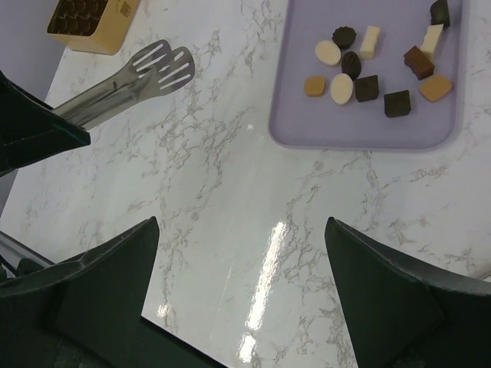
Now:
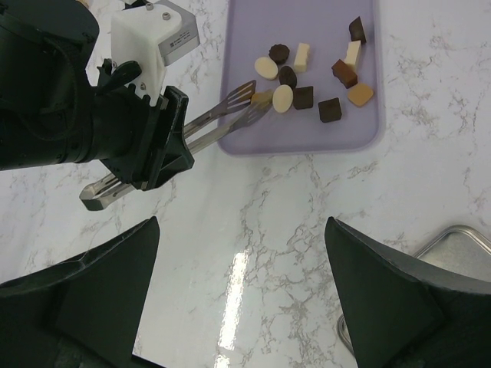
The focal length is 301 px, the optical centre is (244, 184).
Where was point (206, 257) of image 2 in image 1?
[248, 248]
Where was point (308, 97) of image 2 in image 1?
[371, 88]
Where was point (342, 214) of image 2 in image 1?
[399, 220]
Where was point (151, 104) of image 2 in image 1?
moved
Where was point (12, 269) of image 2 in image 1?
[66, 236]
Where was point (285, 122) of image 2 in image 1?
[343, 113]
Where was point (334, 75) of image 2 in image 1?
[405, 64]
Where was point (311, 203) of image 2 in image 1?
[364, 204]
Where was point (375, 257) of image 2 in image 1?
on the gripper
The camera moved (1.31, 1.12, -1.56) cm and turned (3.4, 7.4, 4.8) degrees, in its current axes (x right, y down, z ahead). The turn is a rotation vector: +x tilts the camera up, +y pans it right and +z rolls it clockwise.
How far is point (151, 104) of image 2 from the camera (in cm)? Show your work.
Match in image 1: it moved, so can't triangulate
Depth ≈ 24.6 cm
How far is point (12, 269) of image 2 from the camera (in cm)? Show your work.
Match in image 1: (66, 236)
Lens distortion: small
Corrected for the turn = (66, 236) rotated by (-3.4, -7.4, -4.8) degrees = (12, 278)
Disparity in y = 278 − 269 = 9 px, too small to triangulate
Depth ≈ 52.4 cm
